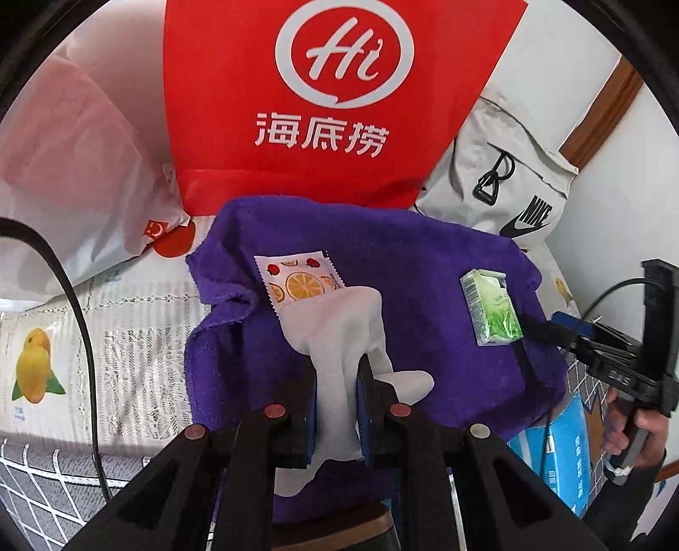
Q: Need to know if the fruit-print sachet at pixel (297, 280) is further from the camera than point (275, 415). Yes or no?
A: Yes.
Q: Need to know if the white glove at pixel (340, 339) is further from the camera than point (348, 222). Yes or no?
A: No.
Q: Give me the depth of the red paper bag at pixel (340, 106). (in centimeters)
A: 13.9
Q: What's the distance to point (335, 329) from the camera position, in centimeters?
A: 12.2
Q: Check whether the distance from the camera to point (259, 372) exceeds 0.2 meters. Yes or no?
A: No.
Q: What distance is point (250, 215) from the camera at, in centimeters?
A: 18.3
